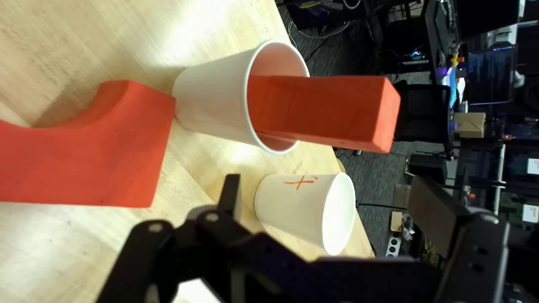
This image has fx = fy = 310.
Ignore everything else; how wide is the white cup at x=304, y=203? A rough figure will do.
The white cup at x=304, y=203: about 7 cm.
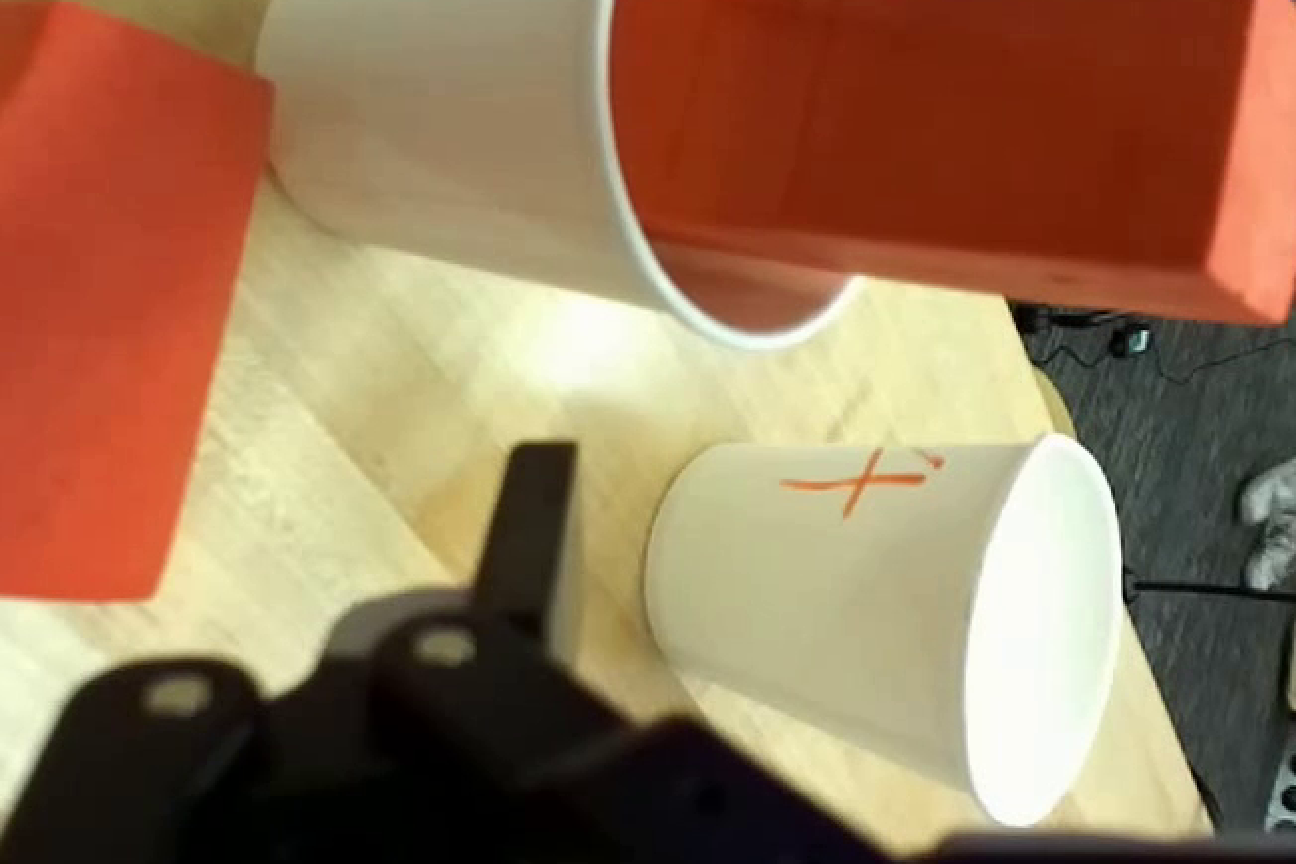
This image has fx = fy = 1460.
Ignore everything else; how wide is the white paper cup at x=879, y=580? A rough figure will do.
The white paper cup at x=879, y=580: about 7 cm.
